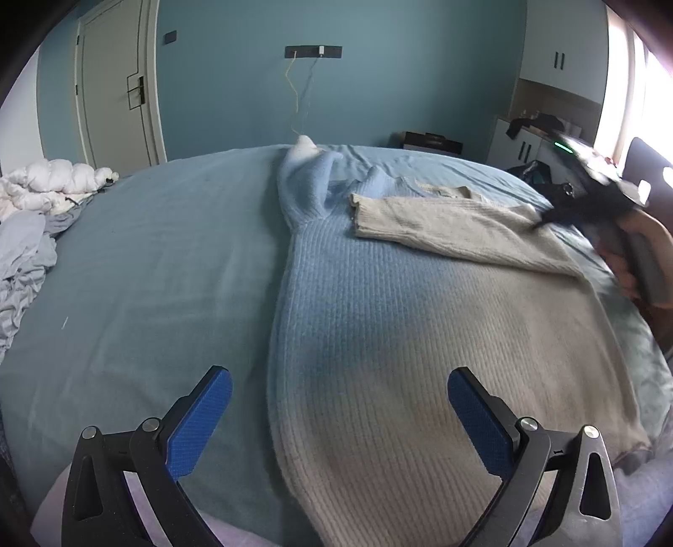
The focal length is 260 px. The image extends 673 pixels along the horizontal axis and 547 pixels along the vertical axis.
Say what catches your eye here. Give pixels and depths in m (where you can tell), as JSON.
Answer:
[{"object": "bed", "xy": [168, 273], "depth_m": 0.306}, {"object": "knitted sweater", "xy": [398, 329], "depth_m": 0.267}, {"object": "door", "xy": [117, 92]}]

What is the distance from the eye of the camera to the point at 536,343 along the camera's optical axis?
10.39 inches

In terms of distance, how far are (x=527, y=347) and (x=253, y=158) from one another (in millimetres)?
754

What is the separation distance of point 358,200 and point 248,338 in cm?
30.8

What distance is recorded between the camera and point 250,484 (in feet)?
0.506

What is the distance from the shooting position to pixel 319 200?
1.411 feet

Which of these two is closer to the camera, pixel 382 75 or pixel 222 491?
pixel 222 491

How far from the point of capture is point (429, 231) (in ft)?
1.318

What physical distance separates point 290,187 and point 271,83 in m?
1.144

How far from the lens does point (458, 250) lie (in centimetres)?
37.1

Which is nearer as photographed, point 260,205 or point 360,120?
point 260,205

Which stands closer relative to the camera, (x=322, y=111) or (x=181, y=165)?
(x=181, y=165)

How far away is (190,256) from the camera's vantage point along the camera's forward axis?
33.3cm

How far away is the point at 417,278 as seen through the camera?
327 mm

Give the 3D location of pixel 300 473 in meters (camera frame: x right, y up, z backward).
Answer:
(-0.030, -0.133, -0.153)

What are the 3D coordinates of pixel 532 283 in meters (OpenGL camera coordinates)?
(0.322, 0.012, -0.351)

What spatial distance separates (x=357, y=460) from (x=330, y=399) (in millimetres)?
57

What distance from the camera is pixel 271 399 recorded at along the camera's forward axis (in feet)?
0.647
